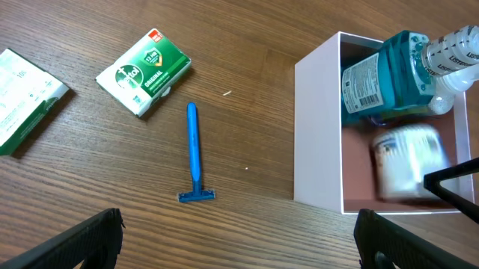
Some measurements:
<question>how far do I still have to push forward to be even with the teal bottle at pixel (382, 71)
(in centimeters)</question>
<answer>18.9 centimeters</answer>
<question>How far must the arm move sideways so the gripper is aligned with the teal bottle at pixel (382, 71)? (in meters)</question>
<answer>right 0.151 meters</answer>
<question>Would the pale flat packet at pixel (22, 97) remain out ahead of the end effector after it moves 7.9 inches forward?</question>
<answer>no</answer>
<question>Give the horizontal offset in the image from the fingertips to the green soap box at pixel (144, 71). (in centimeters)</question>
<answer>left 10.1 centimeters</answer>
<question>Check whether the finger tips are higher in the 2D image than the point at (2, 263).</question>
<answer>yes</answer>
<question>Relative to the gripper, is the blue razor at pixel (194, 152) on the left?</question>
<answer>yes</answer>
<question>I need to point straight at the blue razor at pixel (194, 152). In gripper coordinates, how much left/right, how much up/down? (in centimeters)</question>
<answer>left 5.1 centimeters / down 6.7 centimeters</answer>
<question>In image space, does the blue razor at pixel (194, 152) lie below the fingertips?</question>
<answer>no</answer>
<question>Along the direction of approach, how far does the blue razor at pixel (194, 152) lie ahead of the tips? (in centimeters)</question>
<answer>16.7 centimeters</answer>
